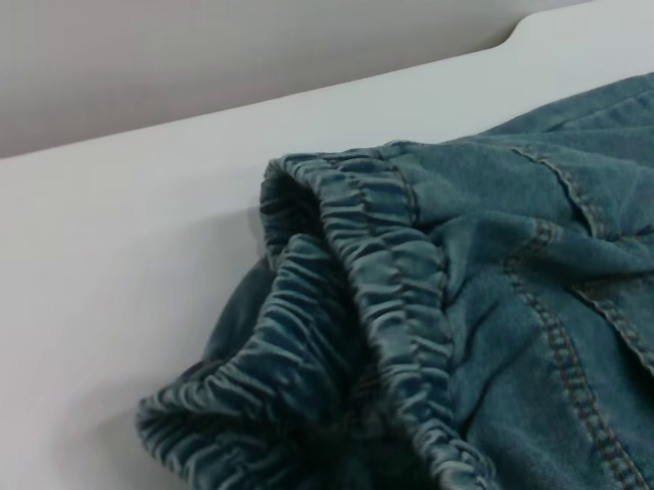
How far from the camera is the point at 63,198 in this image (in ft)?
0.966

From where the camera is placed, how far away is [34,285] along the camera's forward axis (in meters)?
0.263

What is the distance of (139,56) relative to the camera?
1.044 feet

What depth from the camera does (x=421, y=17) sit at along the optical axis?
0.394m

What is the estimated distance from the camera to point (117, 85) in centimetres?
32.5

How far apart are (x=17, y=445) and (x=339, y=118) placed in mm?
229

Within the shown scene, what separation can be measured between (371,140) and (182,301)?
146 millimetres

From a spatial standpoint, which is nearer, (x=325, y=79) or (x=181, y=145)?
(x=181, y=145)

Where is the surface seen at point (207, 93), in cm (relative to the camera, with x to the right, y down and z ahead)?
(-6.4, -8.9, 35.9)

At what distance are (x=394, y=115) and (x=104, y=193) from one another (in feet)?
0.552

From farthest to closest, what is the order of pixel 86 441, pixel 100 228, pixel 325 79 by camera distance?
1. pixel 325 79
2. pixel 100 228
3. pixel 86 441

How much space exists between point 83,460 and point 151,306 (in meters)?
0.067

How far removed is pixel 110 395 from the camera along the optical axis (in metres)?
0.237

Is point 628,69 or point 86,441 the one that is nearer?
point 86,441

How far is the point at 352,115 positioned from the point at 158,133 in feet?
0.357

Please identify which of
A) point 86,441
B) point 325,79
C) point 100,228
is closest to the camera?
point 86,441

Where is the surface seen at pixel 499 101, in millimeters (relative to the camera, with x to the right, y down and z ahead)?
(110, -90, 385)

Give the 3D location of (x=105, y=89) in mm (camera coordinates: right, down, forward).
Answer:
(-111, -82, 324)

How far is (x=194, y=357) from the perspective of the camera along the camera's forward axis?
0.251 m

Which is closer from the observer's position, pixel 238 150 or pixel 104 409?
pixel 104 409

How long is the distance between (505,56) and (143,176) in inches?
9.98

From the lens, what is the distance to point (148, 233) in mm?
288

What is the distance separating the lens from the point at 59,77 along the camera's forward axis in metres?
0.306
